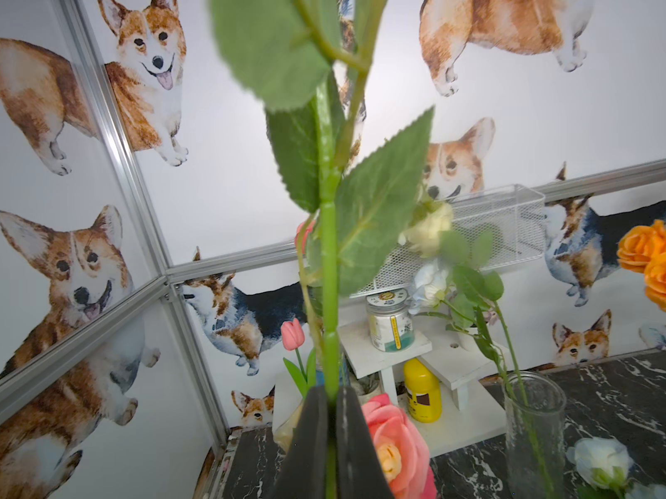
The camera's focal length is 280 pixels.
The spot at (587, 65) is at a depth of 544 mm.
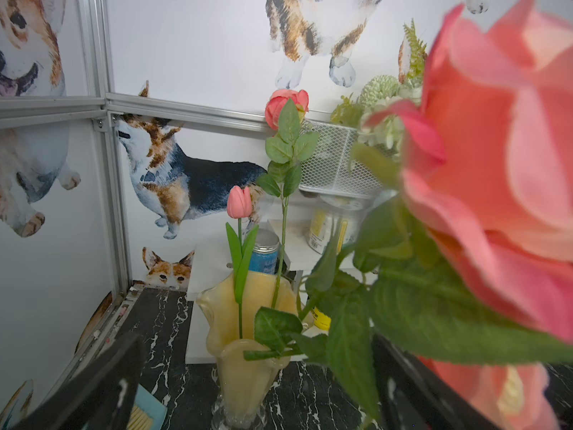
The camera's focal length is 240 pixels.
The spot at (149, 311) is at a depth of 530 mm.
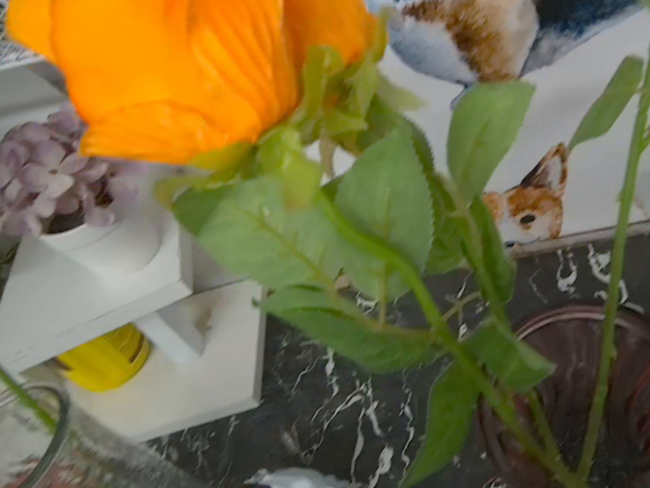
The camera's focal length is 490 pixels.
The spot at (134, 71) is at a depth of 131 mm.
